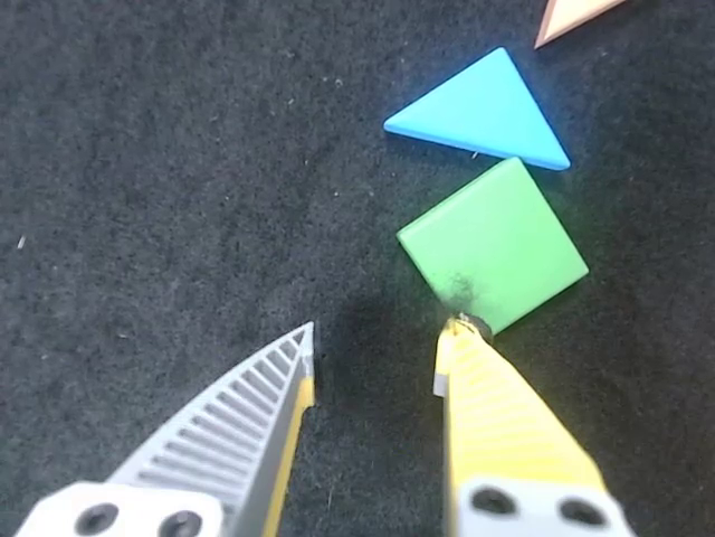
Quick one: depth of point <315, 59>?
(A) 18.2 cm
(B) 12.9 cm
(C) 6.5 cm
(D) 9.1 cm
(B)
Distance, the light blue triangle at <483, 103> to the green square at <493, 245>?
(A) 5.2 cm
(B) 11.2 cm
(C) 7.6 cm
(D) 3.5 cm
(D)
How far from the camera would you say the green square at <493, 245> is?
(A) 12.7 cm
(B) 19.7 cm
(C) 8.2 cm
(A)
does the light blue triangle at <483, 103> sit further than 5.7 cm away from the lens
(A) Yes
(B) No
(A)
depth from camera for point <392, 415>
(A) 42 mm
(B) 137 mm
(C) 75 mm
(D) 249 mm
(B)
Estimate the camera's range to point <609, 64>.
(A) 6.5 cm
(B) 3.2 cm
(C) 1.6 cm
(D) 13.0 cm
(D)
